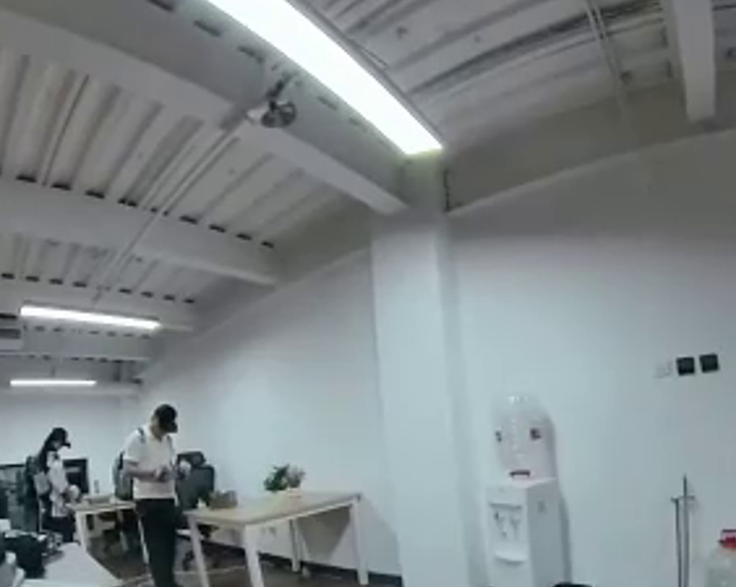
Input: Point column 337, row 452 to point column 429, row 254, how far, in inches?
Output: 63.4 in
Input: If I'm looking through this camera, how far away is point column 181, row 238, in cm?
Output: 325.4 cm
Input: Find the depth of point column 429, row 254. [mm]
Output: 2433 mm
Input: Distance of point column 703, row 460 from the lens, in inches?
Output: 50.3 in
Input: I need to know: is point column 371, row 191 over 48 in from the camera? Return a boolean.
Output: true
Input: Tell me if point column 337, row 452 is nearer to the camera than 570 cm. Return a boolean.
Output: true
